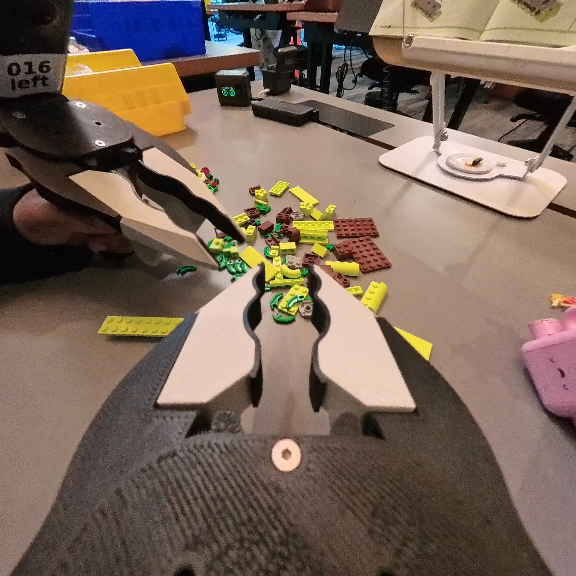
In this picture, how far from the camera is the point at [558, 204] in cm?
~31 cm.
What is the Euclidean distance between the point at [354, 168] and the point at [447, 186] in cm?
~14 cm.
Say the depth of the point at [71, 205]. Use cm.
~15 cm.
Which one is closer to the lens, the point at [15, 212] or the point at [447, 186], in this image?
The point at [15, 212].
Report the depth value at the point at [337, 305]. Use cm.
~10 cm.
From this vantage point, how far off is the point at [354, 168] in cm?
~38 cm.
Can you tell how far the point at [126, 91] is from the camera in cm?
~39 cm.
